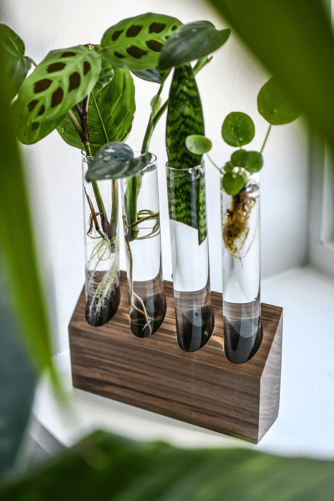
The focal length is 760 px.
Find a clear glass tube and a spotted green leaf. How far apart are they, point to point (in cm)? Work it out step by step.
Clear glass tube: at (241, 270), depth ≈ 59.9 cm
Spotted green leaf: at (58, 84), depth ≈ 50.3 cm
Gap in the image plane ≈ 18.1 cm
Depth gap = 59.9 - 50.3 = 9.6 cm
Distance = √(gap in the image plane² + depth gap²) = √(18.1² + 9.6²) = 20.5 cm
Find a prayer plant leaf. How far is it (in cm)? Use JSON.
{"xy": [105, 114], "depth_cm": 63.6}
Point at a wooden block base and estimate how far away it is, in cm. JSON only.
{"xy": [179, 370], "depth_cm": 64.9}
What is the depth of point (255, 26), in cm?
24.0
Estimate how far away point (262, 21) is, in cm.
24.0
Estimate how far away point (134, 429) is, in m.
0.68
